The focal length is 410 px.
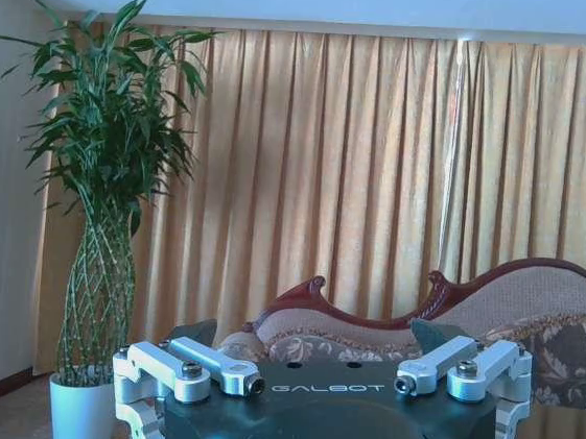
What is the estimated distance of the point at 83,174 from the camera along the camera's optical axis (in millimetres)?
1865

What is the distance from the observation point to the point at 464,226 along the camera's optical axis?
2.459 metres

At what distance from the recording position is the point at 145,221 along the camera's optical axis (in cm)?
259.3

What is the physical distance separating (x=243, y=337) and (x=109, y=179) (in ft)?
3.087

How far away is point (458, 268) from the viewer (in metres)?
2.444

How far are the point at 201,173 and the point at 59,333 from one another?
1350mm

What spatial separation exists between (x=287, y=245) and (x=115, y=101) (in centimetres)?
124.8

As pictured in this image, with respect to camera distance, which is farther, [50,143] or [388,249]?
[388,249]

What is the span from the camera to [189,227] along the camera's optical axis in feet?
8.405

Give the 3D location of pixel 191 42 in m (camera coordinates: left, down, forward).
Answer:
(0.497, -0.871, 2.038)

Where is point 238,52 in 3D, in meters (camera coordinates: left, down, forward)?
(0.342, -1.050, 2.613)

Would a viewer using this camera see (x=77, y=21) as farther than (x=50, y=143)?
Yes

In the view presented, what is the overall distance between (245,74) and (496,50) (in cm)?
154.2

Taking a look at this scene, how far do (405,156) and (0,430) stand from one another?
2.608 m

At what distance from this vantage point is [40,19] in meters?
2.466

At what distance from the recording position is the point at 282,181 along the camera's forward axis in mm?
2564

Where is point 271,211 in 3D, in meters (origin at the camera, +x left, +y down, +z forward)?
(0.136, -0.050, 2.558)

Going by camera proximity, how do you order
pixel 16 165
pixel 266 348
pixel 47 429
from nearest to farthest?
1. pixel 266 348
2. pixel 47 429
3. pixel 16 165

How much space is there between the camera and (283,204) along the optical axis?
2.565m

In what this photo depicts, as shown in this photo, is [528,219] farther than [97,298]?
Yes

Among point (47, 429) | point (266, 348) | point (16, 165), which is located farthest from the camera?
point (16, 165)

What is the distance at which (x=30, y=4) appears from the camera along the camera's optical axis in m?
2.392

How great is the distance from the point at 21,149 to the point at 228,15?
1.438 metres
